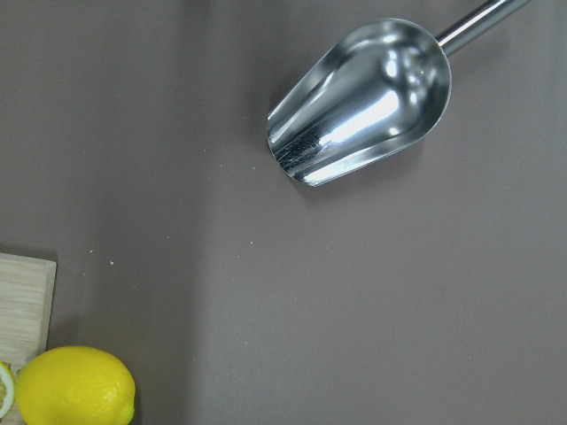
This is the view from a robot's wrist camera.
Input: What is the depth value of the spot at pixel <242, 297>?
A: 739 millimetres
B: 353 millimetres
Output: B
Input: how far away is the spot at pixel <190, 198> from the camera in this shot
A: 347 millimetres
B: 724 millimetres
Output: A
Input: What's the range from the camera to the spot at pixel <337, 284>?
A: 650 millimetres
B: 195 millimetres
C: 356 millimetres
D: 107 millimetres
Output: C
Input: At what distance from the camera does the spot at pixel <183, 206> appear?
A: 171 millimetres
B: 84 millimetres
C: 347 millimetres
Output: C
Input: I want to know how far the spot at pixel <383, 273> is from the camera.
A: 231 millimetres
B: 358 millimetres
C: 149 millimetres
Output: B
